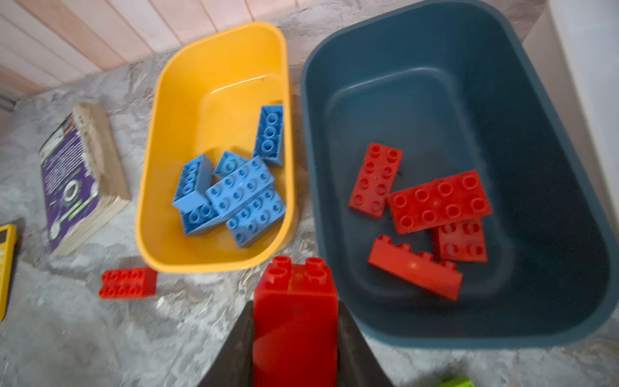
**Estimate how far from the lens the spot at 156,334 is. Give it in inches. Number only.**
9.8

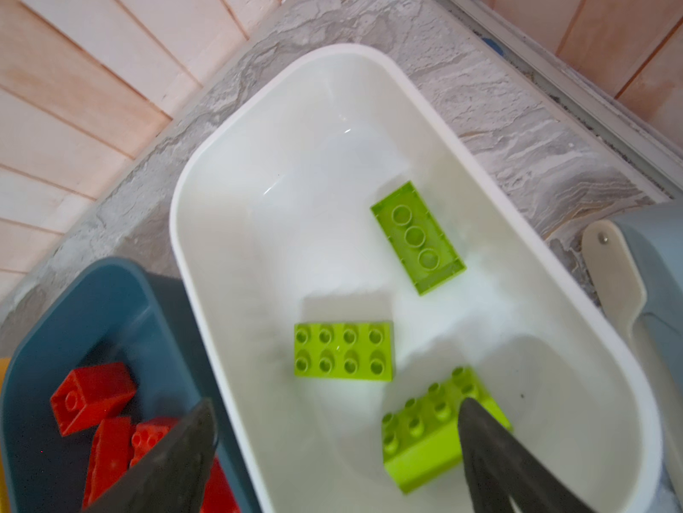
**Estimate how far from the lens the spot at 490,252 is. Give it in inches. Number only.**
6.3

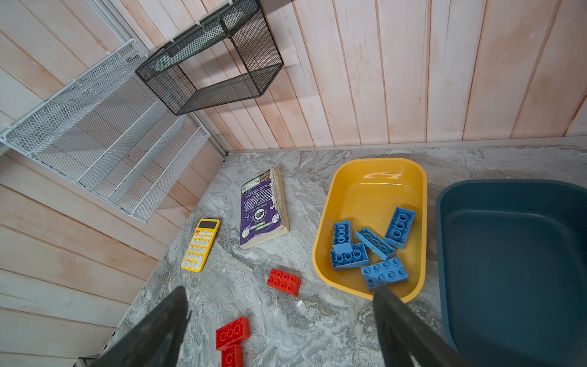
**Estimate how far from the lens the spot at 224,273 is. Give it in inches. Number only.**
19.8

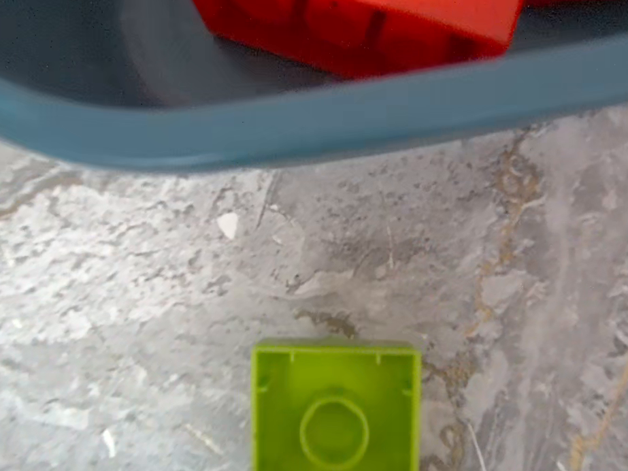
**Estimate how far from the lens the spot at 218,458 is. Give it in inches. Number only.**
4.4

